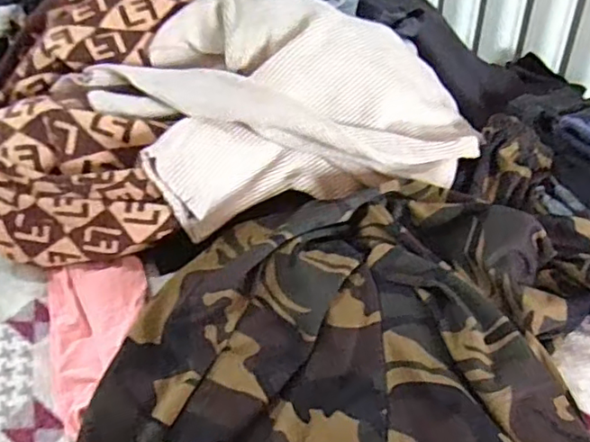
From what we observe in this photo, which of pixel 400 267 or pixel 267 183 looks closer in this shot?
pixel 400 267

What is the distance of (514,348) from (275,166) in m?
0.297

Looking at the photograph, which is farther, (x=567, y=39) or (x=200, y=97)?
(x=567, y=39)

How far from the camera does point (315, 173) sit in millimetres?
624

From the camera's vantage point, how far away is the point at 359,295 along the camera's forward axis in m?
0.520

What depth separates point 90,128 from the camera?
591 mm

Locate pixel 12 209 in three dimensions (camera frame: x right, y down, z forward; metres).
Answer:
(-0.267, -0.012, 0.592)

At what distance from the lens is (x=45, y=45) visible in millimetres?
669

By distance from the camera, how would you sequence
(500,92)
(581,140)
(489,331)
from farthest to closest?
(500,92), (581,140), (489,331)

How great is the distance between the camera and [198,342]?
527 mm

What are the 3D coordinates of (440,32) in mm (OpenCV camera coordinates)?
(225, -289, 883)

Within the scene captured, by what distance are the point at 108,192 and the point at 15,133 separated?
0.362 ft

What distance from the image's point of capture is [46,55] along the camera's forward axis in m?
0.671

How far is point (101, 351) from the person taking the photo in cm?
54.2

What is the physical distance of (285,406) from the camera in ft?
1.602

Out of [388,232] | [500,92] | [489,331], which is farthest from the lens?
[500,92]

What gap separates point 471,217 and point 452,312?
0.343ft

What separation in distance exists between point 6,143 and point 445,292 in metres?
0.438

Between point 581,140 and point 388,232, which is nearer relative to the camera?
point 388,232

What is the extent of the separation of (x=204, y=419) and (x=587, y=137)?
0.527 metres

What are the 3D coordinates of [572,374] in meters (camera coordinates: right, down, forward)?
(0.254, 0.140, 0.521)

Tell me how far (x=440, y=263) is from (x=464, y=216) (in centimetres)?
5.3

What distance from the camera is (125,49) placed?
678 mm
